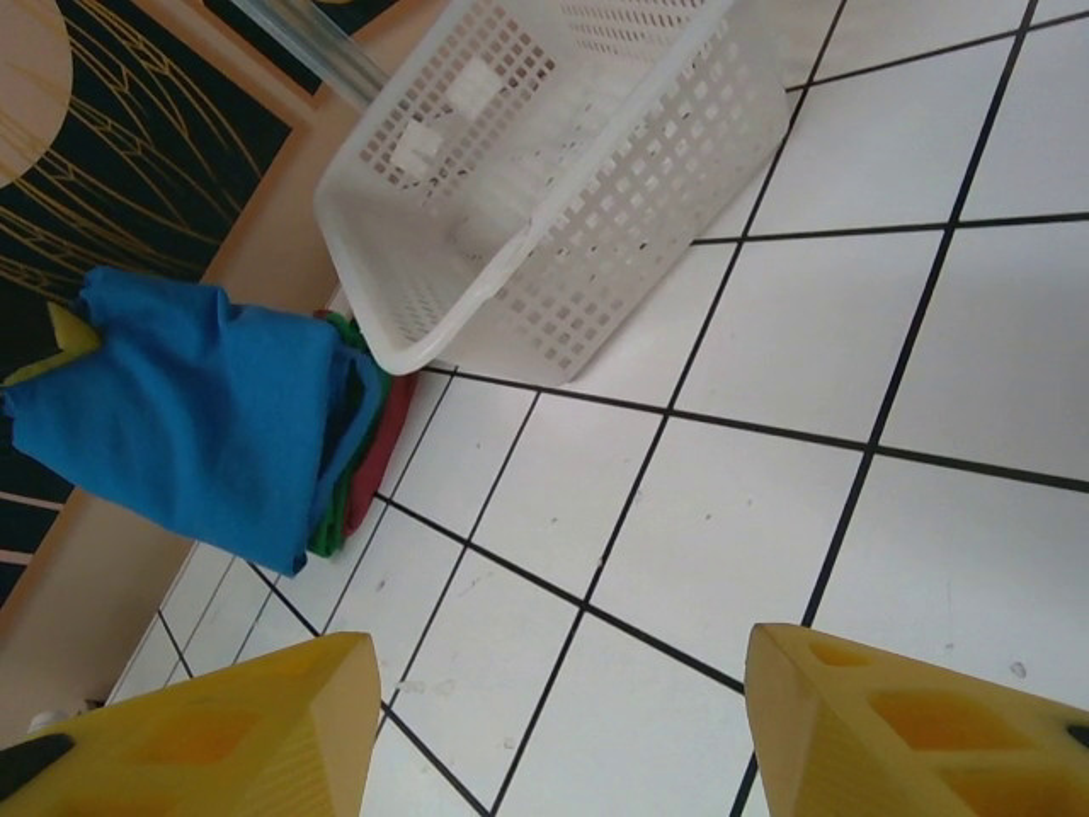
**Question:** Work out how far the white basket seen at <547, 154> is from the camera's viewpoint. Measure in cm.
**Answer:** about 52.5 centimeters

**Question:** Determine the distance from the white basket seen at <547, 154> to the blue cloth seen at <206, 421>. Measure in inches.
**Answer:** about 12.5 inches

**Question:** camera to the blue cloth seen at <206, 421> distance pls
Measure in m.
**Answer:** about 0.436 meters

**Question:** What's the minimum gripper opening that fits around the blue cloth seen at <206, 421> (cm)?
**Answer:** about 17.6 centimeters

